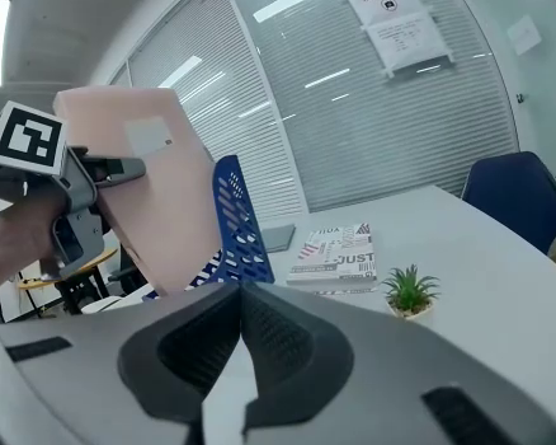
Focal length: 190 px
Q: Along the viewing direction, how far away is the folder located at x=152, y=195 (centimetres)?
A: 22.4
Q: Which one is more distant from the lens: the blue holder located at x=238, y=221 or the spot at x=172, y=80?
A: spot at x=172, y=80
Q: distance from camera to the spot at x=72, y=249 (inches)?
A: 4.7
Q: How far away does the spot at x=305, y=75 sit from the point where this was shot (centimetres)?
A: 74.4
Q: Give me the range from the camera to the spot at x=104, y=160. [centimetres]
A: 14.5
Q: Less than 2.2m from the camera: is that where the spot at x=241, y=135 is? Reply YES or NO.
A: YES.
